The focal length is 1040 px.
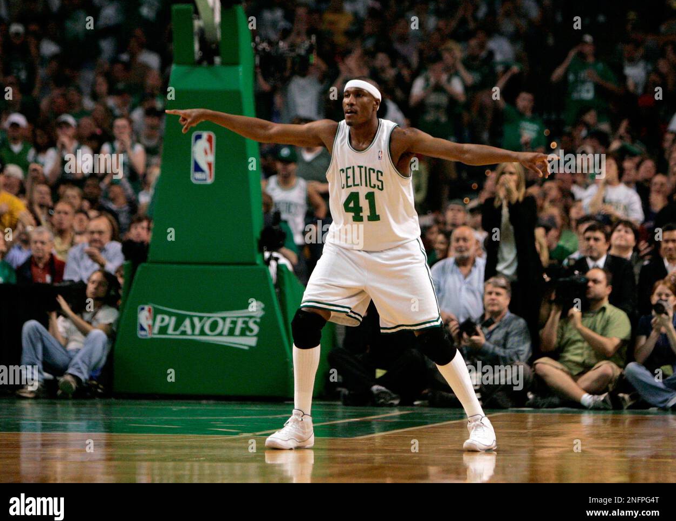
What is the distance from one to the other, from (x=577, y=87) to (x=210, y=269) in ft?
22.6

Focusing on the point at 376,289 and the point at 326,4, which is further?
the point at 326,4

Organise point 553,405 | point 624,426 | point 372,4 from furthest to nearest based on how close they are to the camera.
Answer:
1. point 372,4
2. point 553,405
3. point 624,426

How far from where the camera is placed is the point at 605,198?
12238 millimetres

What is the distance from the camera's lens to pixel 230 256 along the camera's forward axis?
34.3 feet

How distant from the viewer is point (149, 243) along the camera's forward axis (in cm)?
1076

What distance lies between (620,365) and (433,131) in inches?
212

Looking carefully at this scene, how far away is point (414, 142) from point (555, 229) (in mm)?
5632

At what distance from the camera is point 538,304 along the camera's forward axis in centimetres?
1048

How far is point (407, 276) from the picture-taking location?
6603mm

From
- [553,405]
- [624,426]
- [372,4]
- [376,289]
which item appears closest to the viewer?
[376,289]

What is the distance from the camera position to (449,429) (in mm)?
7918

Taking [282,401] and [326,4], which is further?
[326,4]

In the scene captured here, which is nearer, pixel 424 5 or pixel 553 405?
pixel 553 405

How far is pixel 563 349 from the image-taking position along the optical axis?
34.1 feet

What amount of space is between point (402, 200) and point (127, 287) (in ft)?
16.3

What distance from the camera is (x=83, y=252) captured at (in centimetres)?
1195

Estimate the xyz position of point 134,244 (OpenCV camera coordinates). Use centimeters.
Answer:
(-212, -16, 1080)

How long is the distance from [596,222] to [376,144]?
186 inches

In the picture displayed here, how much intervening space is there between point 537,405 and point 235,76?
4370 millimetres

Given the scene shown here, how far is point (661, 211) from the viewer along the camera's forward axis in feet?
37.1

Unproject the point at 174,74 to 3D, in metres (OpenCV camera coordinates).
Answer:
(-1.63, -1.86, 10.37)

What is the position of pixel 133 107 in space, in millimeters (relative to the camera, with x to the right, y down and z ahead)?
(-3182, -2377, 16159)
